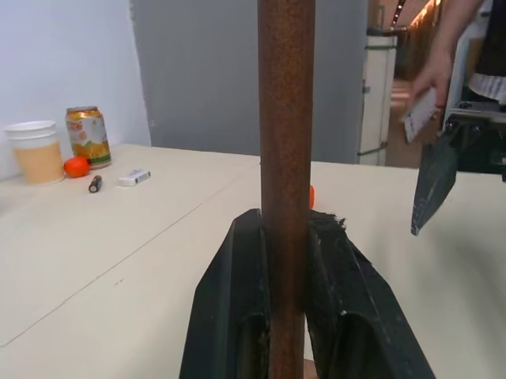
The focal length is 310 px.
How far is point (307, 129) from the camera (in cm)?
7.4
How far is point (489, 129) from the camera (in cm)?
17.4
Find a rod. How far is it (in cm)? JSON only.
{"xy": [285, 20], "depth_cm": 6.6}
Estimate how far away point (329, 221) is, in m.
0.08
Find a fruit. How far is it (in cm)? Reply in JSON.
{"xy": [76, 167], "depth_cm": 58.2}
